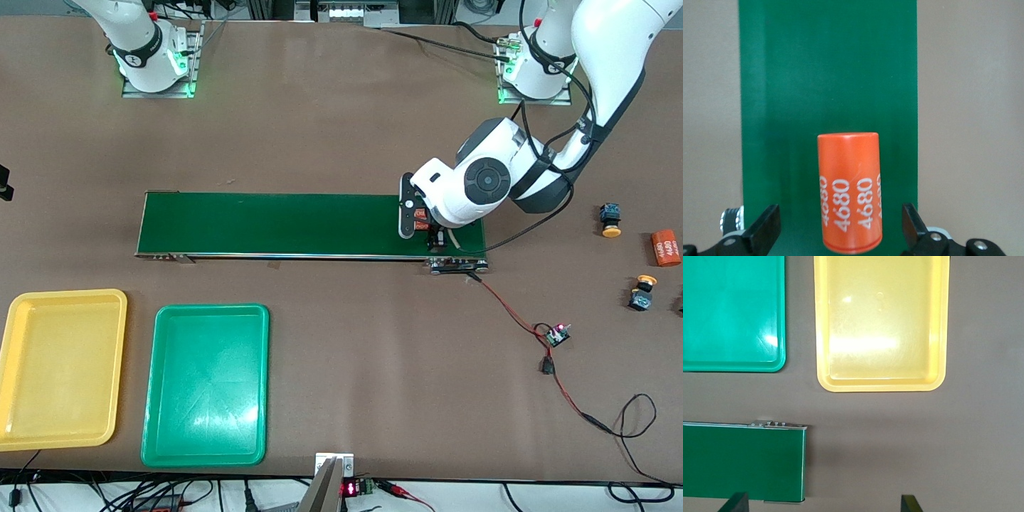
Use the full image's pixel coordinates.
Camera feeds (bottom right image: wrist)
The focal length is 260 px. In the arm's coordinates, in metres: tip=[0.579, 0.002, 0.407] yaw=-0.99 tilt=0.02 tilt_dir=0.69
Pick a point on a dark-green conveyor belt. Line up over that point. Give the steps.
Dark-green conveyor belt: at (708, 459)
Where the gripper would land: (837, 416)
Gap right in the image ≈ -0.256 m
Gap up in the image ≈ -0.075 m
Image right, in the arm's axes = (cos(yaw), sin(yaw)) = (cos(-0.99), sin(-0.99)) = (0.549, -0.836)
Image up, in the arm's axes = (-sin(yaw), cos(yaw)) = (0.836, 0.549)
Move = gap right · image right + gap up · image up = -0.256 · (0.549, -0.836) + (-0.075) · (0.836, 0.549) = (-0.203, 0.173) m
Target = tip + move = (0.579, 0.002) + (-0.203, 0.173) = (0.376, 0.175) m
Distance to move = √((-0.203)² + 0.173²) = 0.267 m
Lined up before moving (within 0.02 m)? 0.267 ≥ 0.02, so no
